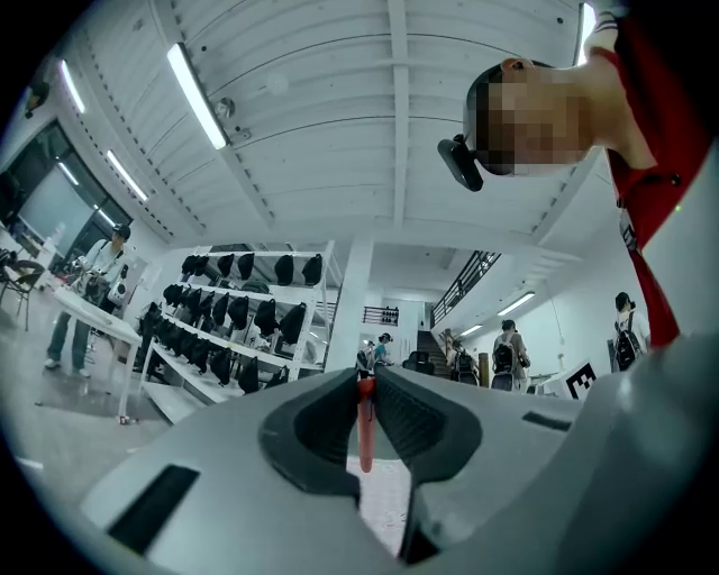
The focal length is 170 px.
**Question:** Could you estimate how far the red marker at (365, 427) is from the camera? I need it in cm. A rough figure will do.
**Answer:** 10 cm

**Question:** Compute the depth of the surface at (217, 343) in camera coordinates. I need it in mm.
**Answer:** 1032 mm

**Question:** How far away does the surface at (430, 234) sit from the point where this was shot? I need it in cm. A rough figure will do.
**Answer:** 206 cm

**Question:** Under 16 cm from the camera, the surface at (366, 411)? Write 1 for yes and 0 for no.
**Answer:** 1

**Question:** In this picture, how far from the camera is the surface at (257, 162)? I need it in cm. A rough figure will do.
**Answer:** 156 cm

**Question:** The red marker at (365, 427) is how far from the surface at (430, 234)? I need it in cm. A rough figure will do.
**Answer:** 230 cm

